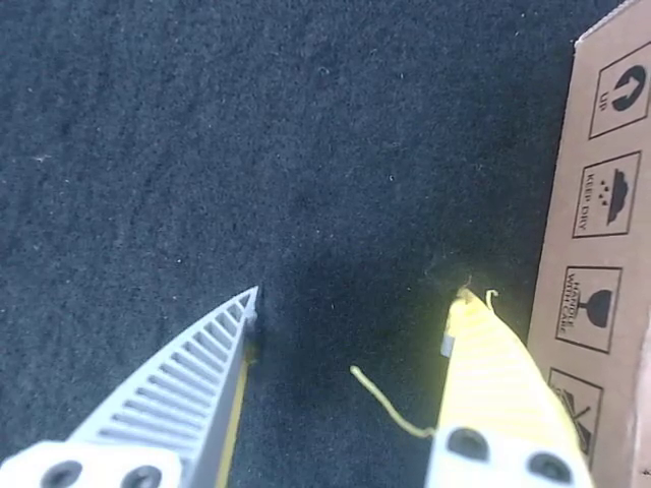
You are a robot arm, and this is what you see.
Input: which one is more distant the point at (589,312) or the point at (405,96)
Output: the point at (405,96)
Input: Is it the point at (596,345) or the point at (142,462) that's farther from the camera?
Output: Probably the point at (596,345).
Input: dist the point at (15,59) to the point at (142,462)? [centimeters] A rough figure will do.
Output: Estimated: 14 cm.
Input: What's the camera's distance to the point at (15,59)? [centimeters] A rough figure will do.
Output: 15 cm, roughly.
